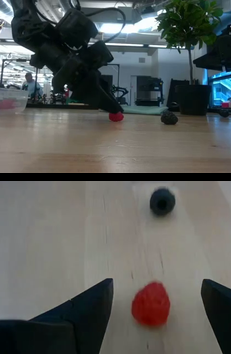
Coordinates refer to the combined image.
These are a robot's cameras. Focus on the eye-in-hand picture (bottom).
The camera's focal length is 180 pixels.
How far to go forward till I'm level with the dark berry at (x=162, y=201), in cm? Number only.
7.0
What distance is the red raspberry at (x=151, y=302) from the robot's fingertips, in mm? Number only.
10
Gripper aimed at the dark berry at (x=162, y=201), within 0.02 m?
No
